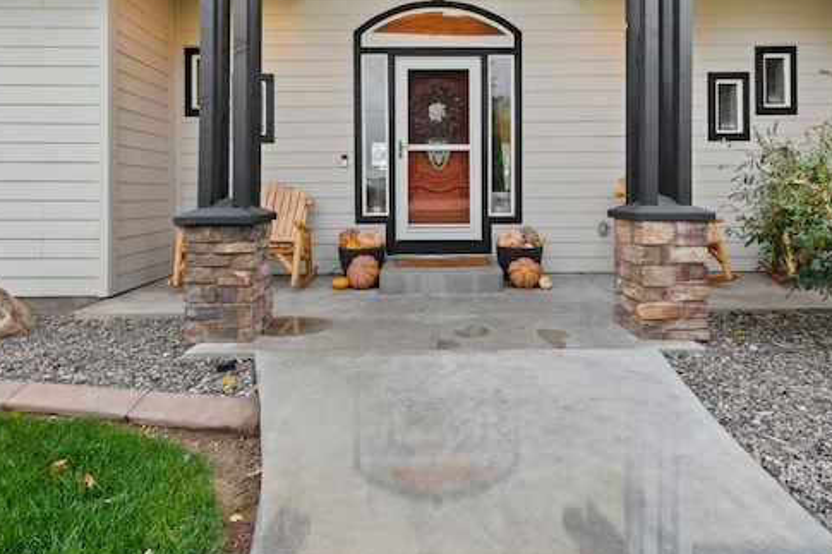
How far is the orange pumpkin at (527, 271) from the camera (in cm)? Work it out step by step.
Opposite edges: (507, 274), (543, 274)
Actual size ≈ 29.6 cm
Size in pixels = 543 − 507 = 36 px
Focal length ≈ 550 px
Distance from the camera = focal length × actual size / size in pixels = 550 × 29.6 / 36 = 452.2 cm
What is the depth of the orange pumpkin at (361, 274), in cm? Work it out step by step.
Opposite edges: (363, 254), (363, 290)
Actual size ≈ 29.2 cm
Size in pixels = 290 − 254 = 36 px
Distance from the camera = focal length × actual size / size in pixels = 550 × 29.2 / 36 = 446.1 cm
